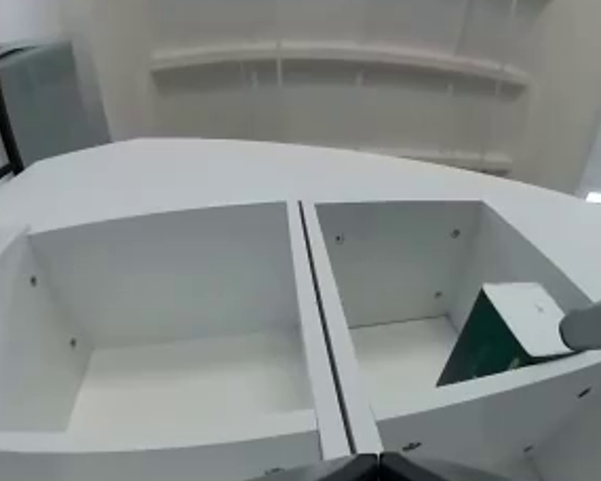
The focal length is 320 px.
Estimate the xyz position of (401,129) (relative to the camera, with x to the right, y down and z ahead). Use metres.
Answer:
(1.420, -1.669, 4.519)

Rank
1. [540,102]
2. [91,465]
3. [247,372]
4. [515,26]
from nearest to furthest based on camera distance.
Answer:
[91,465], [247,372], [515,26], [540,102]

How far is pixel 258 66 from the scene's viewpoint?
400.9 cm

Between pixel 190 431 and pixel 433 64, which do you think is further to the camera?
pixel 433 64

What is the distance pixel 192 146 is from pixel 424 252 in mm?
1613

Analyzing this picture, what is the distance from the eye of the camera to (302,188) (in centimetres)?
111.1

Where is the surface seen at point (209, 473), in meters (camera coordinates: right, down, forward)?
(-0.068, 0.150, 0.179)

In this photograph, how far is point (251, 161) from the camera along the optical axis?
4.703 feet

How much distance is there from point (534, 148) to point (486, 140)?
851 millimetres

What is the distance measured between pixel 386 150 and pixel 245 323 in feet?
15.116

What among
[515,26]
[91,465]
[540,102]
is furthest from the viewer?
[540,102]

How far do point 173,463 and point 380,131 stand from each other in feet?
15.853

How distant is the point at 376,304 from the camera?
0.518 m

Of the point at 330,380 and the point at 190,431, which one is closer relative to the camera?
the point at 190,431

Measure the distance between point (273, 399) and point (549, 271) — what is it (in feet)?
1.339

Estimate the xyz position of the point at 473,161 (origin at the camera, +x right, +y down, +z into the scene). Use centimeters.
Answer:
(278.4, -141.6, 481.6)

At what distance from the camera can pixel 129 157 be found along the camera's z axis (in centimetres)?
169.0

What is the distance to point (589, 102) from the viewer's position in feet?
10.551

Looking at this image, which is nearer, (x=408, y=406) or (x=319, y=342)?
(x=408, y=406)

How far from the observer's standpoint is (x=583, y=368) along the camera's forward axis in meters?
0.170

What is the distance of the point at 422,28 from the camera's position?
3777 mm

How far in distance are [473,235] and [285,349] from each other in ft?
1.176

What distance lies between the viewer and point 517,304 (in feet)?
0.744
